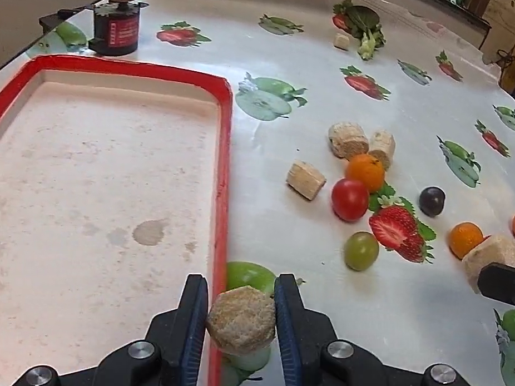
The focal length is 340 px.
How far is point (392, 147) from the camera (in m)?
0.317
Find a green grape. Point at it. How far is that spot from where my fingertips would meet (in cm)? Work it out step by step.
Where the fingertips would meet: pixel (238, 285), depth ≈ 13.1 cm
Green grape: pixel (360, 252), depth ≈ 22.5 cm
Ahead = object depth − fingertip depth = 22.5 − 13.1 = 9.4 cm
Right of the fingertips ≈ 8.4 cm
Down from the fingertips ≈ 0.4 cm
Total distance = √(ahead² + right² + down²) = √(9.4² + 8.4² + 0.4²) = 12.6 cm
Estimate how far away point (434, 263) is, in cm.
25.7
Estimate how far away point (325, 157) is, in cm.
31.6
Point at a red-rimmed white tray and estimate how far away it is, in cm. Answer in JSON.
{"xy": [66, 221], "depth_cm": 21.0}
